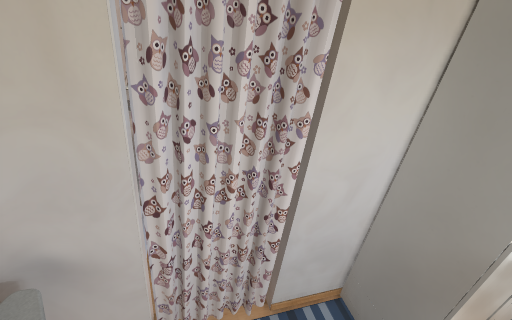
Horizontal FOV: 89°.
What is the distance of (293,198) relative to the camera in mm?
1427

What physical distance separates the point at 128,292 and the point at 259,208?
80.2 centimetres

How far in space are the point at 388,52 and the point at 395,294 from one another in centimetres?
133.1

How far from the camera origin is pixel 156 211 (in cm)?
116.3

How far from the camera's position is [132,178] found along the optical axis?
1024 millimetres

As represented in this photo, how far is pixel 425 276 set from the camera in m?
1.334

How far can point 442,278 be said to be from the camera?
125.0 cm

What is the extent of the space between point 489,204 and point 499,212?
42mm

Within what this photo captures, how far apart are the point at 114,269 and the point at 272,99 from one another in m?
1.081

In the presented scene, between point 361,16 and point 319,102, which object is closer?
point 361,16

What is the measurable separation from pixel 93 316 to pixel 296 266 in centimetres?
116.4

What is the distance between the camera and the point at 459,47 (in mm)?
1132

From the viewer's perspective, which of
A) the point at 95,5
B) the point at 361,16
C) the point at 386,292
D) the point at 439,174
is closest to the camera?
the point at 95,5

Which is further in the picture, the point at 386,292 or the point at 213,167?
the point at 386,292

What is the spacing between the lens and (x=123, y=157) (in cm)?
97.0

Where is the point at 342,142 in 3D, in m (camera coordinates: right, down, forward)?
(0.414, -0.084, 1.252)

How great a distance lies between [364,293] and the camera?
1770mm

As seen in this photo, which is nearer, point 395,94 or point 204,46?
point 204,46

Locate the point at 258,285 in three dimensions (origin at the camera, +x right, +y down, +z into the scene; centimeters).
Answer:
(1.7, 84.8, 176.4)

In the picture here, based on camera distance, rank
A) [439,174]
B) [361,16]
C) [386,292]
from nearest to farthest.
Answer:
[361,16]
[439,174]
[386,292]

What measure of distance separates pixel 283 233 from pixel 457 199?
2.895ft

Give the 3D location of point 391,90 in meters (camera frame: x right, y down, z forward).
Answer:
(0.611, -0.313, 1.177)

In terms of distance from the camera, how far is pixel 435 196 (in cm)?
126.5
